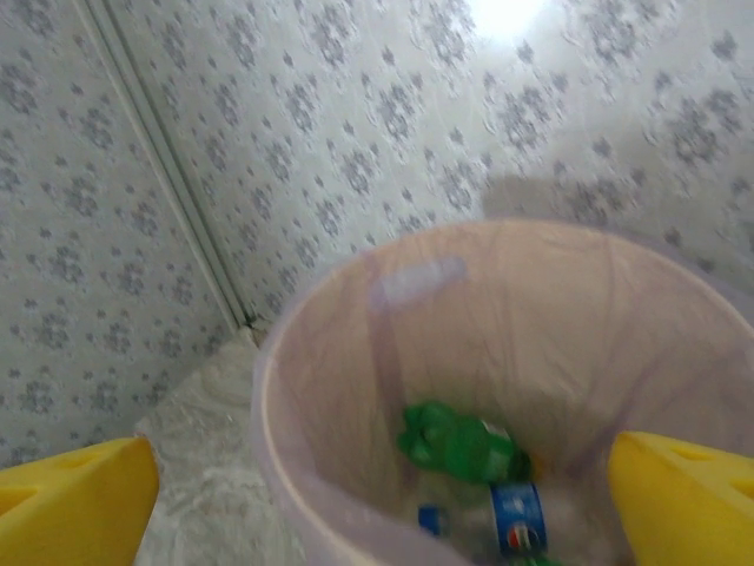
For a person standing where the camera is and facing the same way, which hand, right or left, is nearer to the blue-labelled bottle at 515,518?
right
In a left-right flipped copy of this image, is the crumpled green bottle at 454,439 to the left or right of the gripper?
left
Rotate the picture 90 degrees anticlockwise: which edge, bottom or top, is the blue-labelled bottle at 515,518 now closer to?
top
